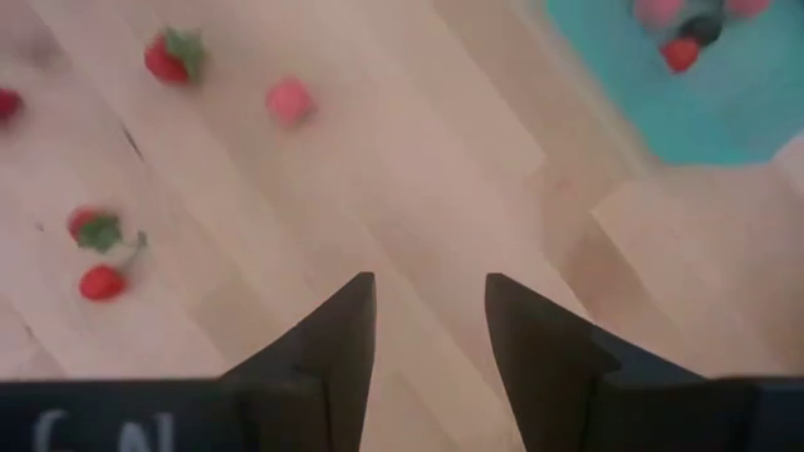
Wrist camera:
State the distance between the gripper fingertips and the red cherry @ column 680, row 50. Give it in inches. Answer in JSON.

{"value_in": 12.1}

